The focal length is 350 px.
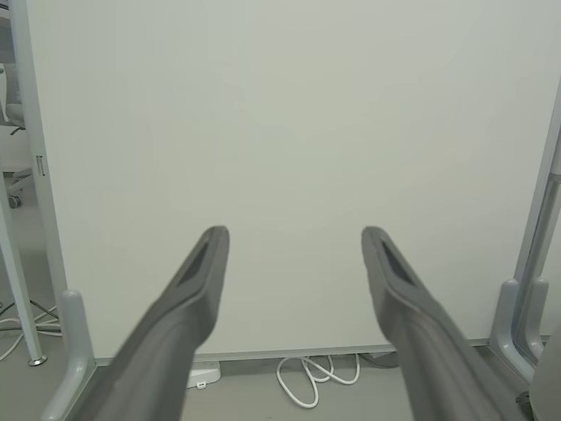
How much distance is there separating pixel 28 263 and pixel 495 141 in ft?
5.397

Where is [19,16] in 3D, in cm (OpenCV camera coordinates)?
(-41.9, -31.2, 57.7)

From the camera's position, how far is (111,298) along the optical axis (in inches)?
28.94

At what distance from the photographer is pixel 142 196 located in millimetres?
675

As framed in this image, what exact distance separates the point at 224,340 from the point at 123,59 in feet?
1.910

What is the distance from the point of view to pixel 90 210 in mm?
679

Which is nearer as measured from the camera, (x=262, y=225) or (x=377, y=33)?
(x=377, y=33)

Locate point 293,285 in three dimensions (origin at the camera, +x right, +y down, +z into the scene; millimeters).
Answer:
(28, 159, 747)

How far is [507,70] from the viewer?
631 millimetres

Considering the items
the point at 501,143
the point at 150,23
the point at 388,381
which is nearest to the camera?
the point at 150,23

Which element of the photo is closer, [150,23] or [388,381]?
[150,23]

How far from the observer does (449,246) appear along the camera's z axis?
739mm

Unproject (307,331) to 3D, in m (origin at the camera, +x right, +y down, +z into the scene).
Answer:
(0.061, 0.271, 0.785)

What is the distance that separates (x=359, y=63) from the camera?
2.033 ft

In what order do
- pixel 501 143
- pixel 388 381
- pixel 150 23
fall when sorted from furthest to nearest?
pixel 388 381 > pixel 501 143 > pixel 150 23

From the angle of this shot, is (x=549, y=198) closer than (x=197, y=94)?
No

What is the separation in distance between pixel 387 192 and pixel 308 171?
167 millimetres

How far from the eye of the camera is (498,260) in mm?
756

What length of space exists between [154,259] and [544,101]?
0.832m

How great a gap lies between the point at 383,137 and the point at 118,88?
1.574ft

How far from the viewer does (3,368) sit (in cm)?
85.6

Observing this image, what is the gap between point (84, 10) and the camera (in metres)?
0.579

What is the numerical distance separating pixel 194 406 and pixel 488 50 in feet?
3.005
